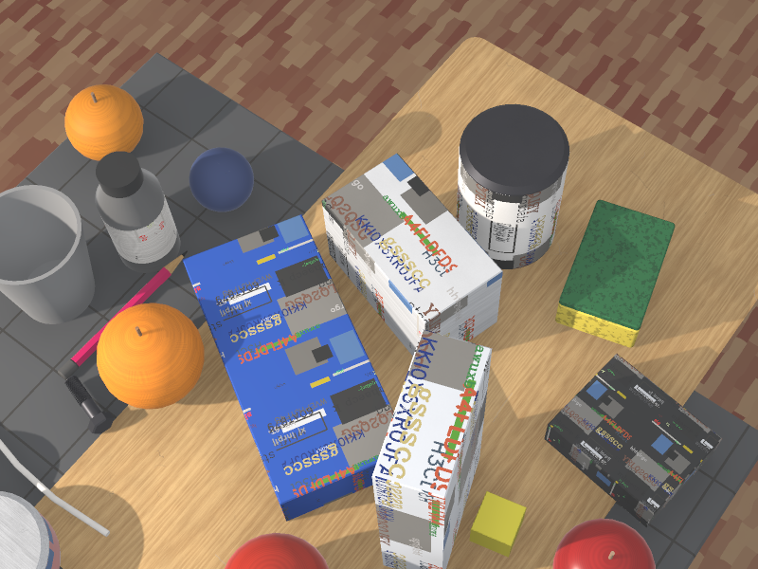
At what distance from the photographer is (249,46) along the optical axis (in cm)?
196.8

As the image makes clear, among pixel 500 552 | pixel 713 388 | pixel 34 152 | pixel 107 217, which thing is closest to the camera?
pixel 500 552

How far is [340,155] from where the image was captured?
1859 mm

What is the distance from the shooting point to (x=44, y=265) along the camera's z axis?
88.3cm

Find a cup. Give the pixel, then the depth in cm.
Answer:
[39,248], 87.1 cm

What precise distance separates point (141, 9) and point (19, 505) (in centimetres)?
140.5

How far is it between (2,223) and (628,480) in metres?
0.466

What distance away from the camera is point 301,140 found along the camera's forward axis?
1875mm

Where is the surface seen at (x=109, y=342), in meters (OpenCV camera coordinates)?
(-0.180, 0.039, 0.785)

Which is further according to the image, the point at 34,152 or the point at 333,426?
the point at 34,152

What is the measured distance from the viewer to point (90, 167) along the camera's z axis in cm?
92.8

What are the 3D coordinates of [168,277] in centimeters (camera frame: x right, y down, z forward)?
(-15.6, -0.5, 87.3)

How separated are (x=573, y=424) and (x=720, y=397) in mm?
935

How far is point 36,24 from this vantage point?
6.588 feet

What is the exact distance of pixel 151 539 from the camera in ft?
2.574

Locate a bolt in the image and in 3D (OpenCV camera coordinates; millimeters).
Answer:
[89,407], at (-201, 85, 817)

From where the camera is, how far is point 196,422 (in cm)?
82.2

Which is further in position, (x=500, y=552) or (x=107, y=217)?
(x=107, y=217)

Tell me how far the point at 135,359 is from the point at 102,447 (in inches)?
3.19
